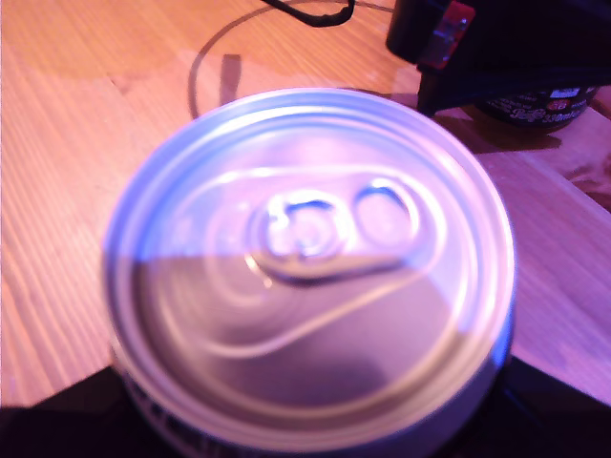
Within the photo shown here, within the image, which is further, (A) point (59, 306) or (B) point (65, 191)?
(B) point (65, 191)

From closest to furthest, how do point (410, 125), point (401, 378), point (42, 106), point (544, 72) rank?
point (401, 378), point (410, 125), point (544, 72), point (42, 106)

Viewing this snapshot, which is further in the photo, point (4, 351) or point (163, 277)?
point (4, 351)

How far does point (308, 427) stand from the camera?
2.49 inches

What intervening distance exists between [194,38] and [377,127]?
21.3 cm

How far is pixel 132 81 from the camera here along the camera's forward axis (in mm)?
244

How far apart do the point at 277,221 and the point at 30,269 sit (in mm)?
156

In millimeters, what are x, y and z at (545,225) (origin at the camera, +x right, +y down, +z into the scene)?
(100, -2, 187)

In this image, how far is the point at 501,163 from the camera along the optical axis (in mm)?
204

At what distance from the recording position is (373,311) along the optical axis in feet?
0.24

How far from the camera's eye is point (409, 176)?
0.09 meters

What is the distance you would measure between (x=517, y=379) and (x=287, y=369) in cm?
5.1

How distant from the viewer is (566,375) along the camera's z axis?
15.5 cm

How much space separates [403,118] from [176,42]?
21.8cm

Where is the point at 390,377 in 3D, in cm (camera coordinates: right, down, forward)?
(1.2, 2.3, 6.7)

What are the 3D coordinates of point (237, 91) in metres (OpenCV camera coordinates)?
(-0.041, -0.077, 0.237)

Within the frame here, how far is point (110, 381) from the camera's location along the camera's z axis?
0.09 m

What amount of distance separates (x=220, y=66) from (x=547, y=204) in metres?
0.19

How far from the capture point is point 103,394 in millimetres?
82

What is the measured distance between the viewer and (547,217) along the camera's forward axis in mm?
189

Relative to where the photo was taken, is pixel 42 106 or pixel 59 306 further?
pixel 42 106

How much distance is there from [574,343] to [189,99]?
212 millimetres

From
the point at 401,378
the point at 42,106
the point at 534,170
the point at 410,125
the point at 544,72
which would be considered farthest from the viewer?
the point at 42,106
